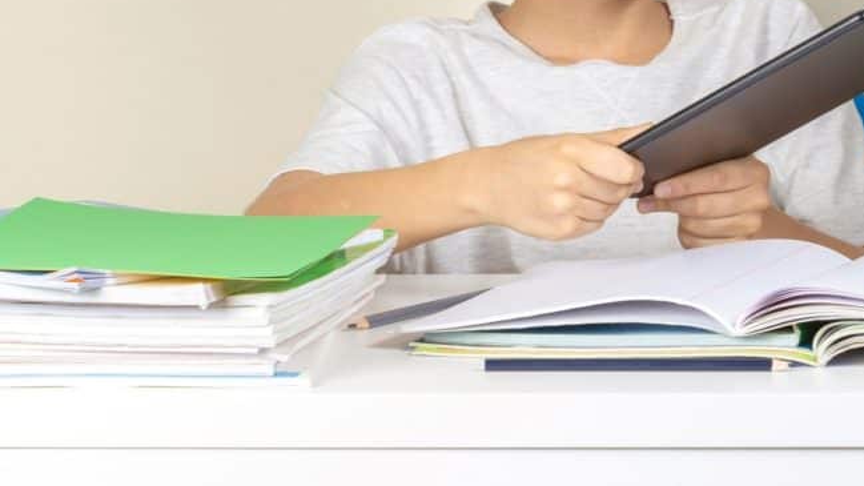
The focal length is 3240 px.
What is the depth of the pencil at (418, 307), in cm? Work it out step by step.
Edges: (348, 325), (477, 296)
True size across the line of sight ≈ 8.4 cm
Size in the image = √((477 − 348)² + (325 − 296)²) = 132 px
Depth = focal length × true size ÷ size in the image = 3240 × 8.4 ÷ 132 = 206.2 cm
